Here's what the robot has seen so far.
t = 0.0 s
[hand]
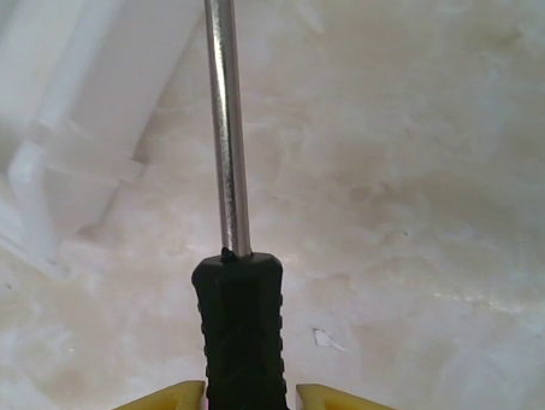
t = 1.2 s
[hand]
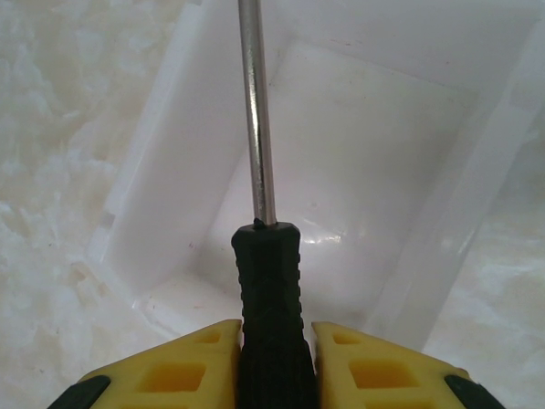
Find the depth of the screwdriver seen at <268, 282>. Roughly 7.6 cm
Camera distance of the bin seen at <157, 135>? Roughly 13.4 cm
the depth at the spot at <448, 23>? Roughly 12.1 cm
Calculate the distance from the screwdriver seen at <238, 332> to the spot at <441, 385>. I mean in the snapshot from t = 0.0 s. Roughly 16.1 cm
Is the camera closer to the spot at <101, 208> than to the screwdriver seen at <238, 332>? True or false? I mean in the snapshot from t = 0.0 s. False
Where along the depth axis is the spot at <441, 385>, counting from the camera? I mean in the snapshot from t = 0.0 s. Roughly 20.3 cm
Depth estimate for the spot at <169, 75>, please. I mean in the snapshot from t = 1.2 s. Roughly 13.1 cm
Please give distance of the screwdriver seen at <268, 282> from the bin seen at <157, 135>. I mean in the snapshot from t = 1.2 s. Roughly 8.3 cm
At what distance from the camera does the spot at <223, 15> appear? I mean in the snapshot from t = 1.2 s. Roughly 13.6 cm
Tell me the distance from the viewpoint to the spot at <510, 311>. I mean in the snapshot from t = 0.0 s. Roughly 20.3 cm
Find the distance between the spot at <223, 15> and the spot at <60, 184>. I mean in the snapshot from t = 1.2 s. Roughly 17.6 cm
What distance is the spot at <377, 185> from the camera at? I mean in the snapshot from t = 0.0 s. Roughly 21.6 cm
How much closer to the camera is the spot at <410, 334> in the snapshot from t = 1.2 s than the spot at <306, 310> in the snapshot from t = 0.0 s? 4.9 cm
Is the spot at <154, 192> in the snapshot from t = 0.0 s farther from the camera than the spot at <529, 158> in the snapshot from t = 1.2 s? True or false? True
